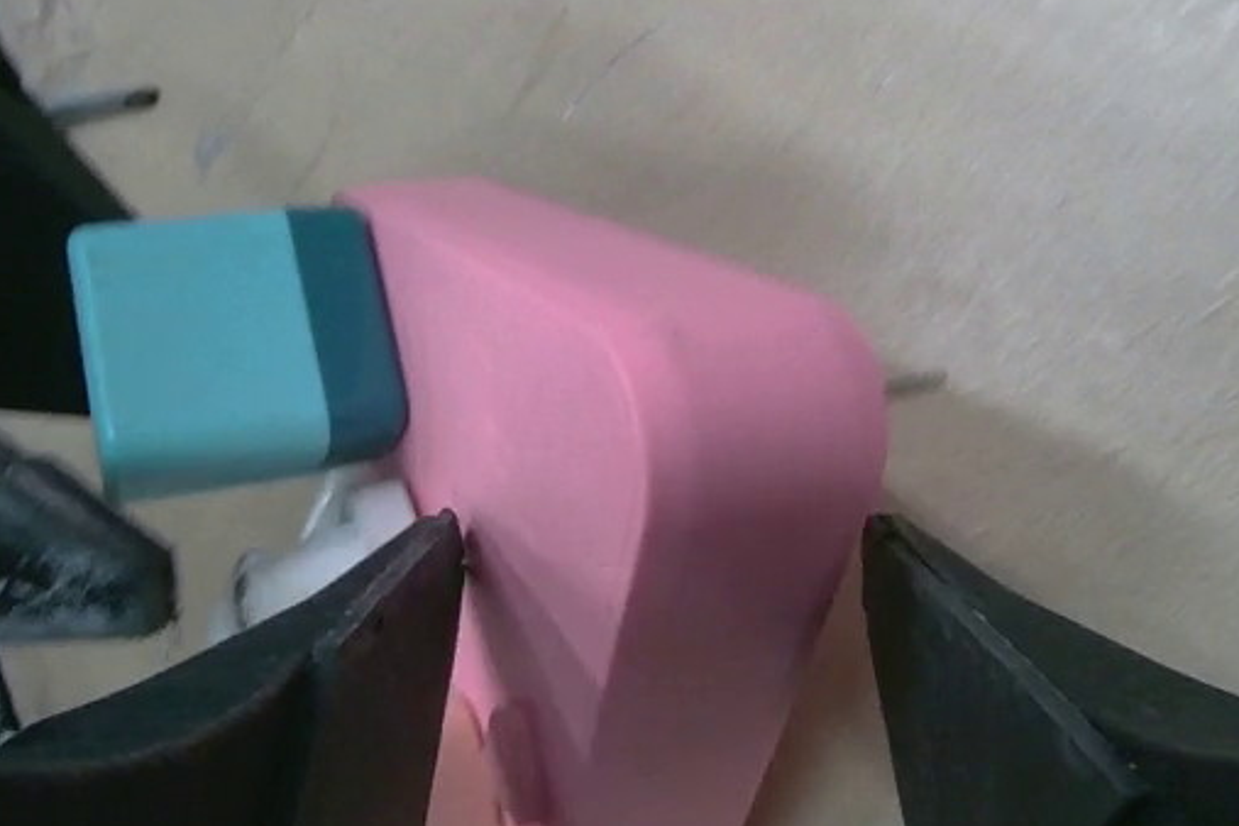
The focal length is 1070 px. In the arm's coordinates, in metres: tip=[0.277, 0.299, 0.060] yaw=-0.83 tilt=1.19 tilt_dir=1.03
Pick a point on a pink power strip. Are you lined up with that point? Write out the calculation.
Pink power strip: pixel (646, 441)
Where the gripper would land if lowered straight down: (662, 534)
Gap right in the image ~ 0.027 m
Gap up in the image ~ 0.004 m
Image right, in the arm's axes = (cos(yaw), sin(yaw)) = (cos(-0.83), sin(-0.83)) = (0.675, -0.738)
Image up, in the arm's axes = (-sin(yaw), cos(yaw)) = (0.738, 0.675)
Move = gap right * image right + gap up * image up = 0.027 * (0.675, -0.738) + 0.004 * (0.738, 0.675) = (0.021, -0.017) m
Target = tip + move = (0.277, 0.299) + (0.021, -0.017) = (0.298, 0.282) m
Distance to move = sqrt(0.021**2 + (-0.017)**2) = 0.027 m
Lined up (within 0.02 m)? 0.027 >= 0.02, so no
